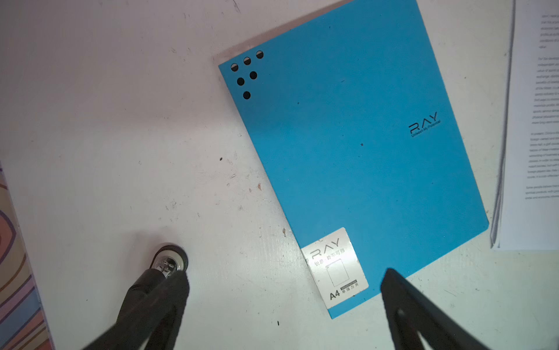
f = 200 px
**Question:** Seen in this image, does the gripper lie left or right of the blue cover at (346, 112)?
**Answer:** left

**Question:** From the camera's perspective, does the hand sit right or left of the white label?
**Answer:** left

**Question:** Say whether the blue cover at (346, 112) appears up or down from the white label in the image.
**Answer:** up

